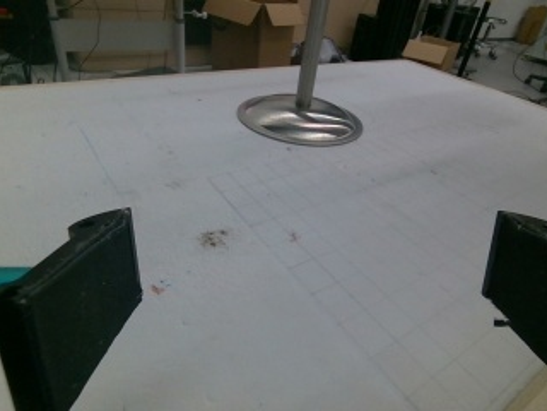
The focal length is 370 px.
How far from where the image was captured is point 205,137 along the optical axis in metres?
0.369

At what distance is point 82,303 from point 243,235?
186mm

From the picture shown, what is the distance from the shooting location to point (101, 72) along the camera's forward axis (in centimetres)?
209.1

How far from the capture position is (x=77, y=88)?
438 millimetres

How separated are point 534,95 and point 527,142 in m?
3.122

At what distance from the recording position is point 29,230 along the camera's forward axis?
0.230 meters

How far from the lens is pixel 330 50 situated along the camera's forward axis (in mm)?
2416

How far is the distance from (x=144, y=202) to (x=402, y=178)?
23.1 centimetres

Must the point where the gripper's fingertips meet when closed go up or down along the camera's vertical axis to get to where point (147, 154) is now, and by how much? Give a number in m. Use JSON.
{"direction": "up", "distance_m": 0.051}

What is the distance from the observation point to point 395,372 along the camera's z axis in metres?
0.181

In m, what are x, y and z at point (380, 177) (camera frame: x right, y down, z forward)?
(0.100, -0.026, 0.346)

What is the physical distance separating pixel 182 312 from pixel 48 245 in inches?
3.80

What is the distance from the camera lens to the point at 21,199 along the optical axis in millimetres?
254

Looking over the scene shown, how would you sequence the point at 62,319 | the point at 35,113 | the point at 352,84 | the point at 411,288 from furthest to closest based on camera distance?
the point at 352,84, the point at 35,113, the point at 411,288, the point at 62,319

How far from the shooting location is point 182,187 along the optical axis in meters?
0.292

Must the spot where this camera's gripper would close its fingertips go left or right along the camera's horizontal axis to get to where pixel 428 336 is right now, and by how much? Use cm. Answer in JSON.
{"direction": "right", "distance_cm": 7.4}

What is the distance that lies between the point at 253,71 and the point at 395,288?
1.480ft

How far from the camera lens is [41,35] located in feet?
6.723

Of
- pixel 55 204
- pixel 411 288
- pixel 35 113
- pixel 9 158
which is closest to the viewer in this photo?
pixel 411 288

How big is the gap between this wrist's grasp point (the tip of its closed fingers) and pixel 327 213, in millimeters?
178

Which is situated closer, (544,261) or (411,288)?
(544,261)

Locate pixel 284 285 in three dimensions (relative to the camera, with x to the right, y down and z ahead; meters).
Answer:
(0.007, 0.047, 0.221)

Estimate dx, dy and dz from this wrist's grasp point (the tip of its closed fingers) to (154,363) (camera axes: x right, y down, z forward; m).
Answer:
(-0.065, 0.066, 0.057)

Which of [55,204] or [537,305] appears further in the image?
[55,204]

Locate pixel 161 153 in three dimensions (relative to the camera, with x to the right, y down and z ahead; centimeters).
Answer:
(-10.1, -4.7, 33.2)

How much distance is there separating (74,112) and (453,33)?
3.646 metres
